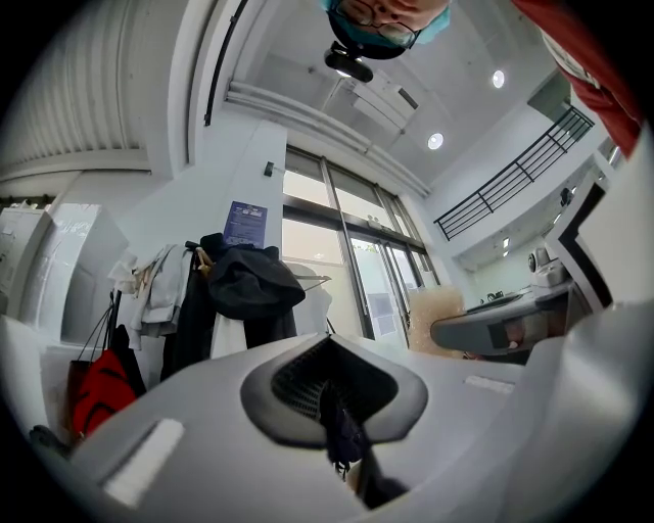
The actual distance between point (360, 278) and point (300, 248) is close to 2.7 feet.
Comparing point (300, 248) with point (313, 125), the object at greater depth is point (313, 125).
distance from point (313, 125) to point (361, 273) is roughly 10.1 feet
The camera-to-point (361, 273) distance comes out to 6.6 feet.
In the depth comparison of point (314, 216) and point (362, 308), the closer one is point (362, 308).
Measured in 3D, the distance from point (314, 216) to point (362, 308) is 4.4 feet.
